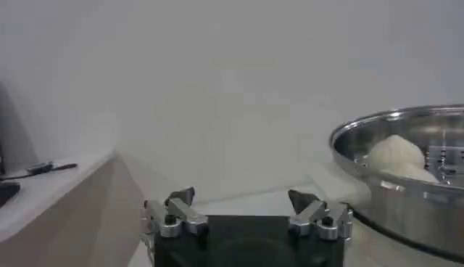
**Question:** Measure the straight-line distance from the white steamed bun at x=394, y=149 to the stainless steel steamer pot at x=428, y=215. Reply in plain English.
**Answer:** From the white steamed bun at x=394, y=149 to the stainless steel steamer pot at x=428, y=215 it is 17.1 cm.

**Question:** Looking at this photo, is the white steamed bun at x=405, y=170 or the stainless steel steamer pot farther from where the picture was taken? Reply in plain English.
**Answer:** Between the white steamed bun at x=405, y=170 and the stainless steel steamer pot, the one lying at greater depth is the white steamed bun.

